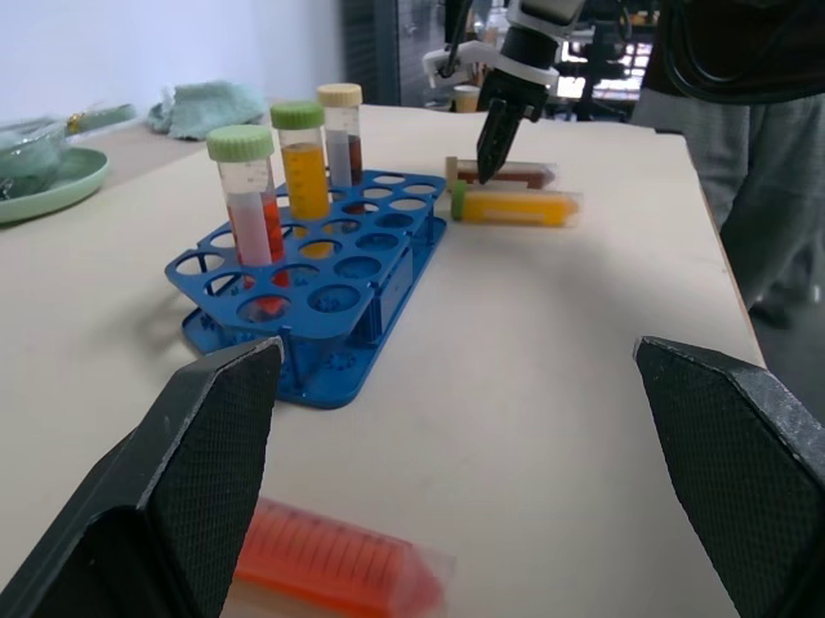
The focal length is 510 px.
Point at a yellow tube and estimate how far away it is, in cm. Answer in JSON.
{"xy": [551, 209], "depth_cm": 44.7}
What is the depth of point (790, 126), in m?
0.828
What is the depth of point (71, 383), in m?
0.277
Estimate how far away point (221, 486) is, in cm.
7.2
